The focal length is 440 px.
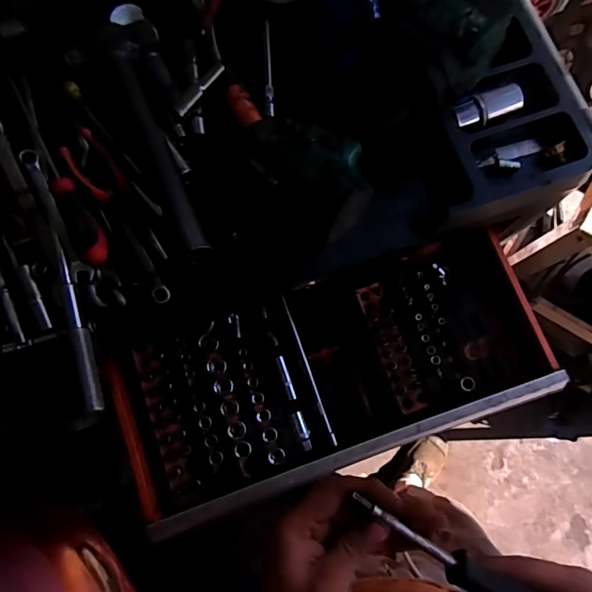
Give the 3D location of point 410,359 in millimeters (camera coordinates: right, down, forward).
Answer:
(163, 90, 634)

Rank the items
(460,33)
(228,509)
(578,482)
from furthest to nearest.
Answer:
(578,482) > (228,509) > (460,33)

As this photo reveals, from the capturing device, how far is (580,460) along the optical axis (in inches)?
48.18

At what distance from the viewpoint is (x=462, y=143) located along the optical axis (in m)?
0.49

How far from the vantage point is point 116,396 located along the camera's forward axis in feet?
1.99

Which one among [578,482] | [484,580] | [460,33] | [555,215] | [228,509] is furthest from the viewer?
[578,482]

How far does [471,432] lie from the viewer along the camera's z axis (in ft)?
4.07

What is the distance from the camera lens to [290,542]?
29.1cm

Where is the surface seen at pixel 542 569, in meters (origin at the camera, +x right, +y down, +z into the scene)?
(0.176, 0.195, 0.317)

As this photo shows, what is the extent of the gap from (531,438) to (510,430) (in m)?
0.06

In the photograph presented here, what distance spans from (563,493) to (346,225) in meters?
1.18

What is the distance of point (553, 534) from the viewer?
3.903 ft

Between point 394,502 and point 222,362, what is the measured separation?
15.13 inches

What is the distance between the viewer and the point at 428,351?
625mm

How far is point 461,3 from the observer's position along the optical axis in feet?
1.39

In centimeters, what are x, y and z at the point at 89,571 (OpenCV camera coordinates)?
(-32.9, 43.9, 70.6)

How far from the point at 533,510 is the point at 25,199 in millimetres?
1371

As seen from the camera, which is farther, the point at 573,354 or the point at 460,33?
the point at 573,354

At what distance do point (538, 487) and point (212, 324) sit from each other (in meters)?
1.09

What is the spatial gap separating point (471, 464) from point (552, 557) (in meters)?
0.30

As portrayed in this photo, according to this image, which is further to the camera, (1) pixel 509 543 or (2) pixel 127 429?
(1) pixel 509 543

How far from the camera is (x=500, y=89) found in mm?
512

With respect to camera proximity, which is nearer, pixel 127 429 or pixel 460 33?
pixel 460 33
